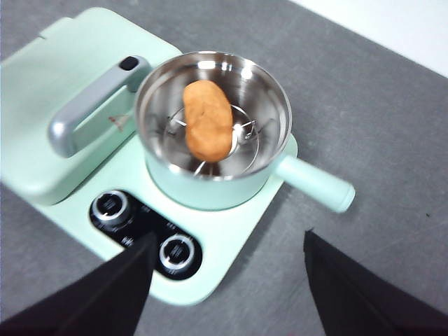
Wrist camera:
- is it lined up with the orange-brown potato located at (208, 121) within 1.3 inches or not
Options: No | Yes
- Yes
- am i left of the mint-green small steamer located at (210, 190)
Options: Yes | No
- No
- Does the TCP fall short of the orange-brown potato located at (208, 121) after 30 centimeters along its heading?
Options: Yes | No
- No
